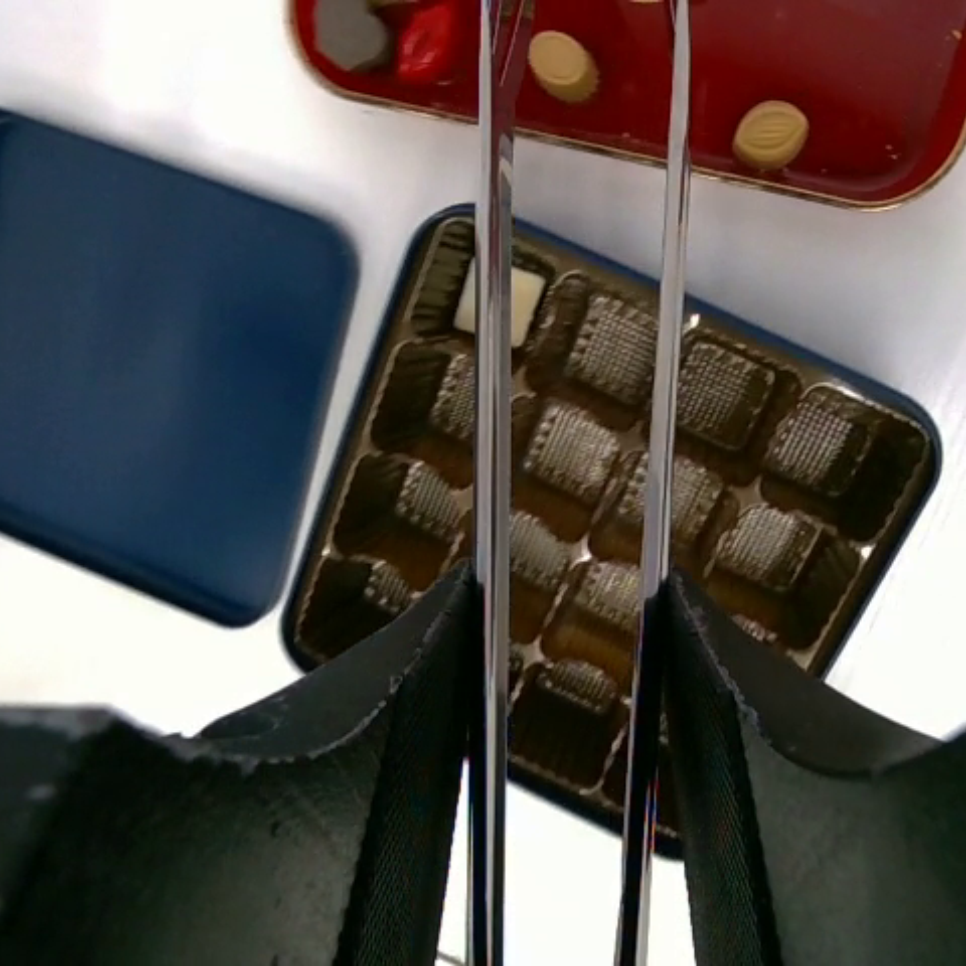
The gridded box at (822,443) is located 6.8 inches from the end effector's fingertips.
